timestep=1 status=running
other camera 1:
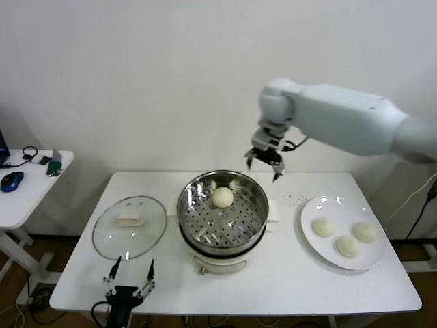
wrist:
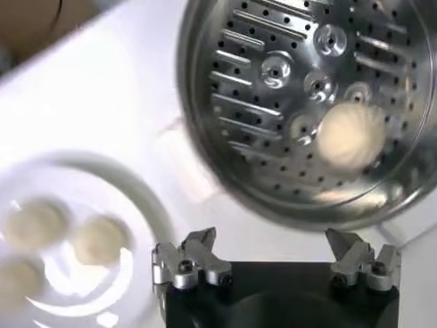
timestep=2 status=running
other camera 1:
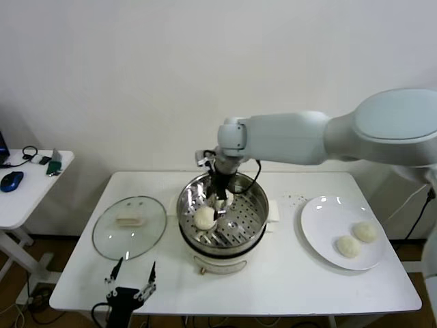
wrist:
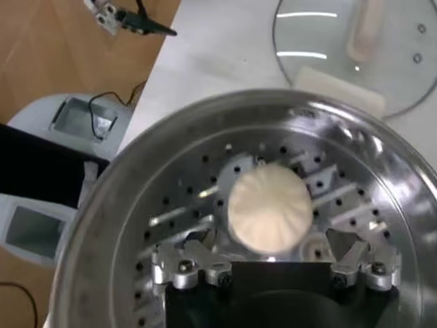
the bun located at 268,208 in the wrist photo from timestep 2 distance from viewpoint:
238 mm
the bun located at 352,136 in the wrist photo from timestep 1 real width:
73 mm
